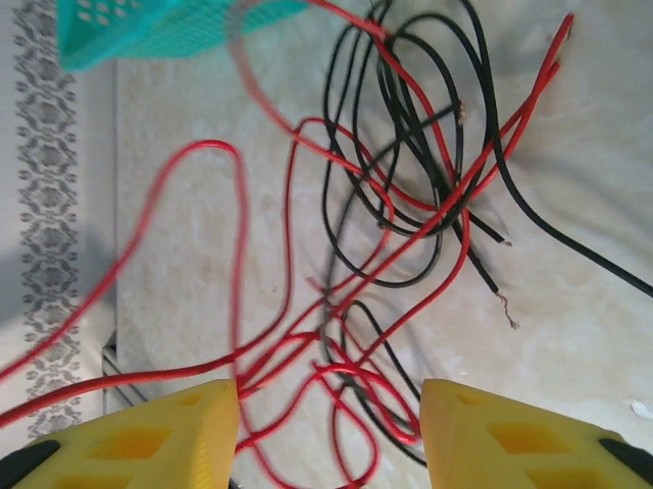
Q: Do you need to move left to be aligned with the teal basket at (x=164, y=17)? Return a boolean.
A: true
Q: Along the tool's up/down axis, how far is the teal basket at (x=164, y=17) from the gripper's pointing line in metres?
A: 0.091 up
Q: Ignoring left-right and up-down, how far ahead of the fingers along the approach axis is the teal basket at (x=164, y=17) in metres? Digits only.
A: 0.174
